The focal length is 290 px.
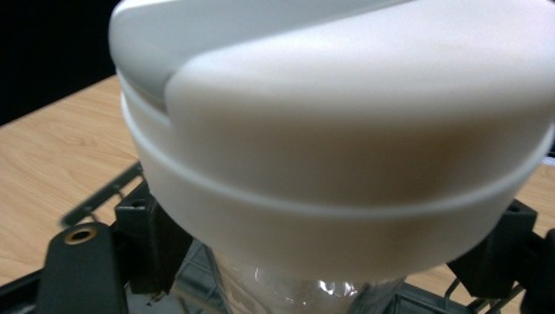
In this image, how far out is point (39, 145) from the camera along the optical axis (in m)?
0.374

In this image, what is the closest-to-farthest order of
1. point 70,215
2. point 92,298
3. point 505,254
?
point 92,298 → point 505,254 → point 70,215

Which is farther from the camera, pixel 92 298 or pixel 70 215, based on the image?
pixel 70 215

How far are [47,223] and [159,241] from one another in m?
0.287

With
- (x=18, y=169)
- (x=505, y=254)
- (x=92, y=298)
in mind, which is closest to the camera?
(x=92, y=298)

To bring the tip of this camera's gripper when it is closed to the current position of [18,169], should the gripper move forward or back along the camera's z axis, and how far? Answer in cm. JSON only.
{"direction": "forward", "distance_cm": 22.7}

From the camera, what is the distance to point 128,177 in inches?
7.30

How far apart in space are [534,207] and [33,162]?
571mm

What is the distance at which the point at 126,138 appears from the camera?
1.275 feet

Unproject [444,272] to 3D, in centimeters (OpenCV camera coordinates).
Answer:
(13.8, 9.6, 23.3)

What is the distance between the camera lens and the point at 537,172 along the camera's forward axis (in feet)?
1.100

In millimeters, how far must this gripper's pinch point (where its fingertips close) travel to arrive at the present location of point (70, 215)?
133

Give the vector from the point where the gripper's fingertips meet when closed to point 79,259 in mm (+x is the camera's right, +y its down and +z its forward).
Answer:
(-49, 14, -56)

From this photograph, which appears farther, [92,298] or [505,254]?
[505,254]

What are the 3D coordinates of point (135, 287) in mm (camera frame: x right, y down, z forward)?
(-36, 34, 73)

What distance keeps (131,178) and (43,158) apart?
25.7 cm

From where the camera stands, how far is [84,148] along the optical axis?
0.371 m

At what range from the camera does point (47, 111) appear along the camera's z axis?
0.445 m

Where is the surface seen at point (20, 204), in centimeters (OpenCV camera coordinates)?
(-26.8, 5.0, 29.5)

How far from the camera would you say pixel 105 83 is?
52.7 centimetres

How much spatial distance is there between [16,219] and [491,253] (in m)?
0.378

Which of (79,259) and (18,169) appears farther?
(18,169)

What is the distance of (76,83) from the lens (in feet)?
2.261

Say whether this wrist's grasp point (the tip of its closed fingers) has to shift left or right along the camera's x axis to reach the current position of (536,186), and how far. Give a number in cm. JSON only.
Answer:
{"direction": "right", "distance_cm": 28.1}

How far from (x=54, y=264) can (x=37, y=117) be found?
0.505 meters

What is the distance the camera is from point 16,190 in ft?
1.020
